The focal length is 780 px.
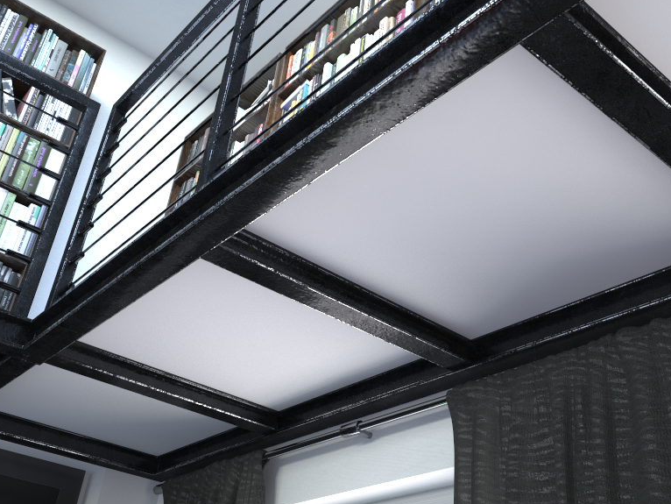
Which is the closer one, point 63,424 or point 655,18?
point 655,18

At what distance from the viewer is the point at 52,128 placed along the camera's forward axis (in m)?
3.33

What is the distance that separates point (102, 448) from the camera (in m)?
3.20

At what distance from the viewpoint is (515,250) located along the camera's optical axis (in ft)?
5.52

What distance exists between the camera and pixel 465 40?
42.7 inches

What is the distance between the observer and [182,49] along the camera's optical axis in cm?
239

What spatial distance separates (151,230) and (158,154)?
2288 millimetres

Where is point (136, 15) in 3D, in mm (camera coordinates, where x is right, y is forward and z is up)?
(-999, 3906, 1187)

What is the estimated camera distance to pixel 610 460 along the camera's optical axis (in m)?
1.58

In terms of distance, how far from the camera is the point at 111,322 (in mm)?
2202

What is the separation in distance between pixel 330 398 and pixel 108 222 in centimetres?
163

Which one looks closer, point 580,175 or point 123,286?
point 580,175

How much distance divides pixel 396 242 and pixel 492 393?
1.65ft

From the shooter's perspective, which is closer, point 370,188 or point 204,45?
point 370,188

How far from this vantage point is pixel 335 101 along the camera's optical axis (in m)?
1.34

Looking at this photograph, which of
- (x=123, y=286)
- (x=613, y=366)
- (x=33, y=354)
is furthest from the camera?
(x=33, y=354)

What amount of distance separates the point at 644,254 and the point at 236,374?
1.32 metres

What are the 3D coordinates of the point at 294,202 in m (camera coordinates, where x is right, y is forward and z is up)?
(-0.08, 1.61, 0.10)

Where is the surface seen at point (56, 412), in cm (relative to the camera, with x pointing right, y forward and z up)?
(-103, 292, -59)

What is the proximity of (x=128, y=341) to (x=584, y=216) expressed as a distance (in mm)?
1379

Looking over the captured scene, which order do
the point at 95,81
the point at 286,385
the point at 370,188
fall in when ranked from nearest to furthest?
the point at 370,188 → the point at 286,385 → the point at 95,81

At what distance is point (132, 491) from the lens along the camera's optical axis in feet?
10.7

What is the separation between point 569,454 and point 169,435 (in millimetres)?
1804
